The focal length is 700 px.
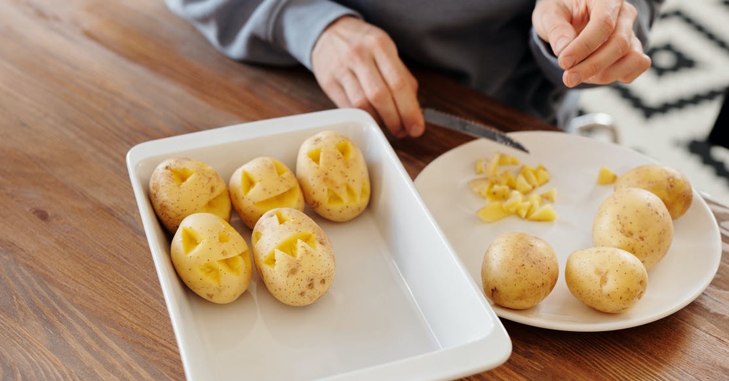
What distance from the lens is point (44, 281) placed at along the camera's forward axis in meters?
0.71

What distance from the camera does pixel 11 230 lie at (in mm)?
771

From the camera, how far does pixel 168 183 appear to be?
2.32ft

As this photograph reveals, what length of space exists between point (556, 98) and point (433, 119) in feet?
1.49

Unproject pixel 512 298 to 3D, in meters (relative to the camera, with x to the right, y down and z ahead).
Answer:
(0.14, 0.10, 0.66)

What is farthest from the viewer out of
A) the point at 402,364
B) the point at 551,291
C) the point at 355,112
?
the point at 355,112

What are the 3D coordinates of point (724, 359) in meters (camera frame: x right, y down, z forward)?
(0.35, 0.17, 0.69)

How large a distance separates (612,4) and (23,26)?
2.86 ft

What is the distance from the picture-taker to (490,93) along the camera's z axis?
1248 millimetres

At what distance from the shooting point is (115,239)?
0.77 m

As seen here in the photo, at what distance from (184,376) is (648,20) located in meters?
0.91

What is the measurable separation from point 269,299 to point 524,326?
0.26 metres

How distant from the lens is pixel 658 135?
213 cm

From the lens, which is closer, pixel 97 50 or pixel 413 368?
pixel 413 368

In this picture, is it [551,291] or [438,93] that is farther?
[438,93]

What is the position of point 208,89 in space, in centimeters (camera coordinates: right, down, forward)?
(-23, -15, 101)

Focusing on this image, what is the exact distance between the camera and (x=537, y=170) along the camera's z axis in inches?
35.3

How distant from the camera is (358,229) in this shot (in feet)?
2.61

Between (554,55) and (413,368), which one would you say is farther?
(554,55)

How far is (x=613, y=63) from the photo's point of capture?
0.83 m

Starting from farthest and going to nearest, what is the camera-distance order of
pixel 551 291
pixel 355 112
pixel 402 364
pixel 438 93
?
pixel 438 93 > pixel 355 112 > pixel 551 291 > pixel 402 364

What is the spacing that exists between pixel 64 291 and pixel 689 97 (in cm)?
211

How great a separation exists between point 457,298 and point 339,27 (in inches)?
20.5
